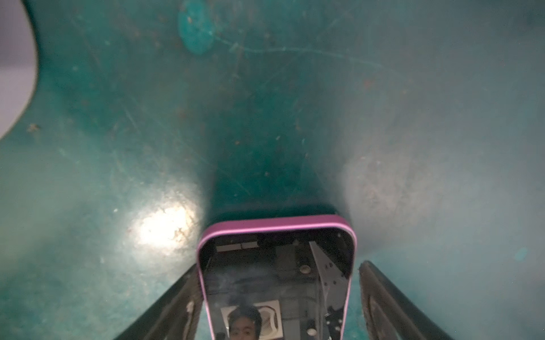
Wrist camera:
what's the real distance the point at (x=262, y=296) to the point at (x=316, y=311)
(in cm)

2.7

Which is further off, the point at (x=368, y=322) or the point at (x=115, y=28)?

point at (x=368, y=322)

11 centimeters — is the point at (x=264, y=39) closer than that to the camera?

yes

